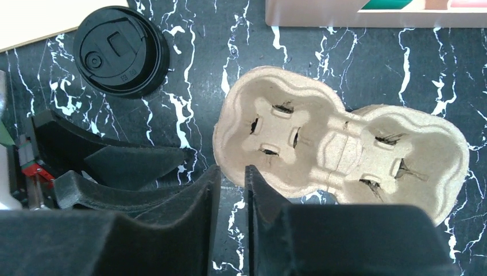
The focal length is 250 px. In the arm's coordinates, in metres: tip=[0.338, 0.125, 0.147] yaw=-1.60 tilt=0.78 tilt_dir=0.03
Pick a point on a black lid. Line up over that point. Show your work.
Black lid: pixel (120, 43)
Where the gripper would land: (239, 151)
Error right in the image ≈ -0.113 m
Error up in the image ≈ 0.103 m
Image right, in the arm's axes = (cos(yaw), sin(yaw)) = (cos(-1.60), sin(-1.60)) = (-0.029, -1.000)
Image up, in the arm's axes = (-sin(yaw), cos(yaw)) = (1.000, -0.029)
Move = error right × image right + error up × image up = -0.113 × (-0.029, -1.000) + 0.103 × (1.000, -0.029) = (0.106, 0.110) m
Goal = tip + move = (0.338, 0.125) + (0.106, 0.110) = (0.444, 0.235) m
Length of the move = √(0.106² + 0.110²) = 0.153 m
Lined up before the move (within 0.02 m)? 0.153 ≥ 0.02, so no
